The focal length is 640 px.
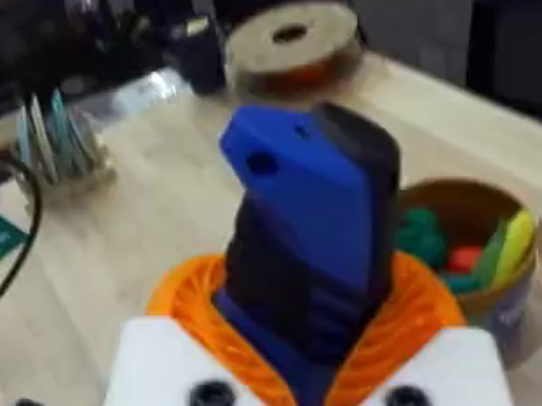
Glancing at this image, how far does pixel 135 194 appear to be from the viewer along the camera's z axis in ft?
2.729

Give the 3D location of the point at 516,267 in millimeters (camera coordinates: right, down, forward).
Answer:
(182, 48, 465)

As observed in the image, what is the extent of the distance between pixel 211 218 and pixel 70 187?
0.226 m

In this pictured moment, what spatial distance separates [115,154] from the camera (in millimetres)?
920

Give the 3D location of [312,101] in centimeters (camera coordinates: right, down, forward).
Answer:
(5.9, -14.2, 90.2)

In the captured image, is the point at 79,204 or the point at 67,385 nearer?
the point at 67,385

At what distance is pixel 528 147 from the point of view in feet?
2.349

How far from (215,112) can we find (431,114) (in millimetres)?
316

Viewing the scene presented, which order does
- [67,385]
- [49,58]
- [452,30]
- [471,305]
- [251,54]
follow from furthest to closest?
[452,30]
[49,58]
[251,54]
[67,385]
[471,305]

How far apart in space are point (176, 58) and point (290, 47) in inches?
6.97

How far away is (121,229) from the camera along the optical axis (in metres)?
0.784

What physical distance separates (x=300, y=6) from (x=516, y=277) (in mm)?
670

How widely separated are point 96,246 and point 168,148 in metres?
0.191

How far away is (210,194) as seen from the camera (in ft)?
2.603

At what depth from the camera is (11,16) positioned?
73.41 inches

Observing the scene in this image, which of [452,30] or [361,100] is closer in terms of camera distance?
[361,100]

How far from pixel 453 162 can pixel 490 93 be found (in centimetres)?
45.7

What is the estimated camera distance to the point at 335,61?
3.098 ft

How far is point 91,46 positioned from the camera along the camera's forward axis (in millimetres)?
2192

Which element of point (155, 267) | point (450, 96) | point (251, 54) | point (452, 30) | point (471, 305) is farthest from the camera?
point (452, 30)

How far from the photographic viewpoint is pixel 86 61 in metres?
2.166

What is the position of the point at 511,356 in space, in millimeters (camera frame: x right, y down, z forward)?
(198, 126, 513)

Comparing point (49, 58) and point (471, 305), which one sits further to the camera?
point (49, 58)
